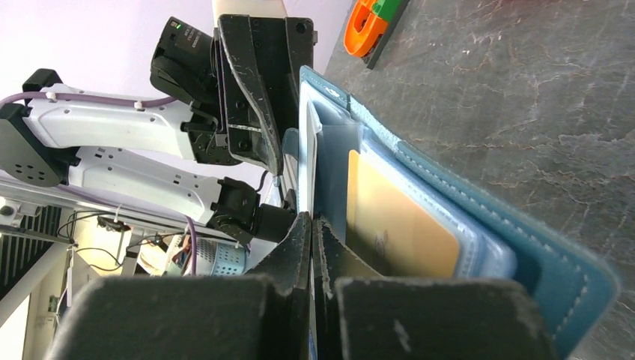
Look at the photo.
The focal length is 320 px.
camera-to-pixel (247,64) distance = 213 mm
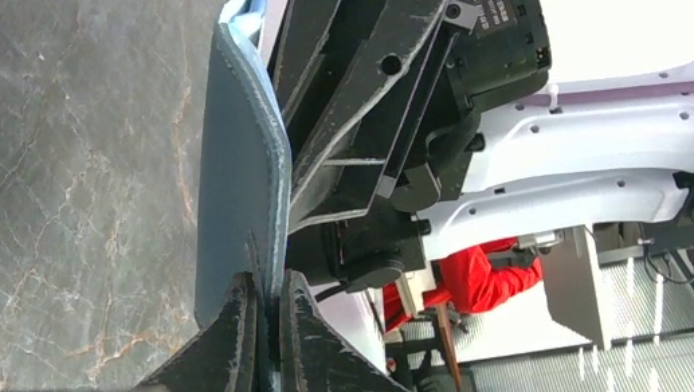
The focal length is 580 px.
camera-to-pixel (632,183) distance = 449 mm
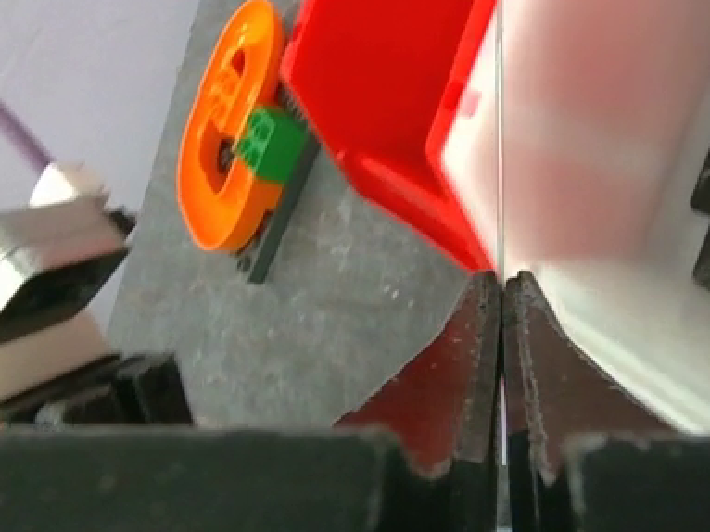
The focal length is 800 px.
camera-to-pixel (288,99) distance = 457 mm
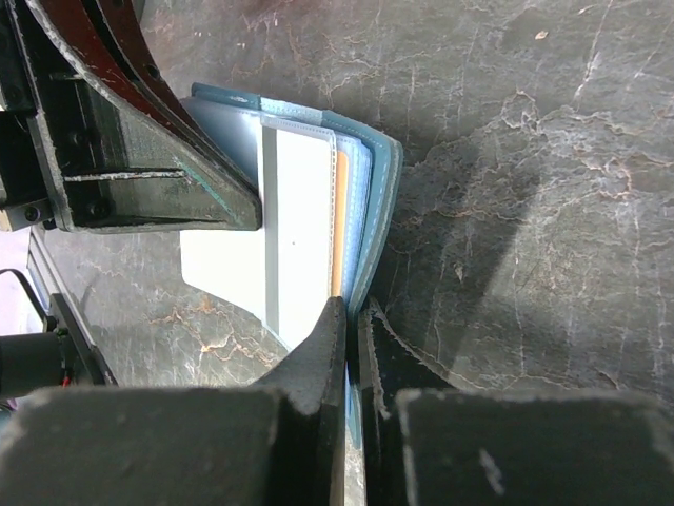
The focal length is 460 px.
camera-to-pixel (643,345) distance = 109 mm
